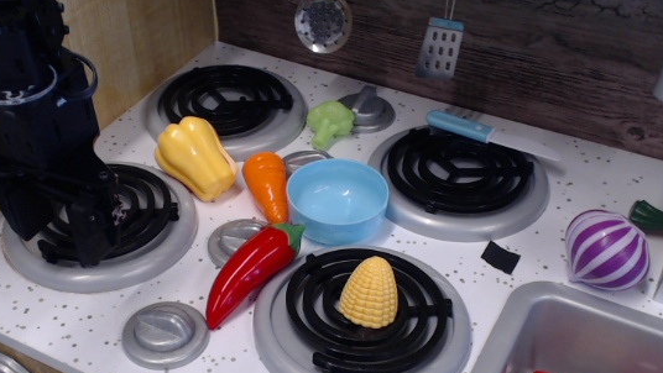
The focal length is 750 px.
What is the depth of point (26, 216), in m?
0.46
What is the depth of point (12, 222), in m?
0.45
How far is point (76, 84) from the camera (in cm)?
39.8
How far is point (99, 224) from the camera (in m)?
0.42
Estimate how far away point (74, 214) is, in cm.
40.7
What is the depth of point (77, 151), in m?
0.41
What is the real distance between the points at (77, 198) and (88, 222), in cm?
1.4
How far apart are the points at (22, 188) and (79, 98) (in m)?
0.07
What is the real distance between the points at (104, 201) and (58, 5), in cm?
10.2
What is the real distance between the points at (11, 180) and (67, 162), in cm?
5.1
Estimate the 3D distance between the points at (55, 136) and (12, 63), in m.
0.05
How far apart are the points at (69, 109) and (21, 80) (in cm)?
3.5
